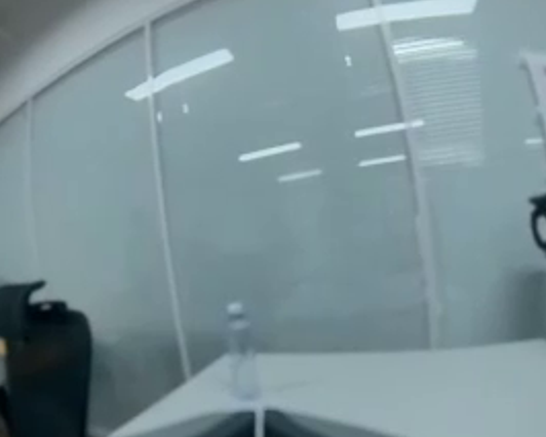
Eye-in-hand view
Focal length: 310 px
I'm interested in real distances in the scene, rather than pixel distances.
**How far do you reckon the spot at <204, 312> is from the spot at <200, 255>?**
26 centimeters.

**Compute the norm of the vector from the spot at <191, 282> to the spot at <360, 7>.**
138 centimeters.

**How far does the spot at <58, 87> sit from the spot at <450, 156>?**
222 centimeters.

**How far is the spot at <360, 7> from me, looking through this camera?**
116 centimeters.

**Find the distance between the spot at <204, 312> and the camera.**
130 centimeters.

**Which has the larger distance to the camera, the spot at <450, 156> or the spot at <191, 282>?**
The spot at <191, 282>.

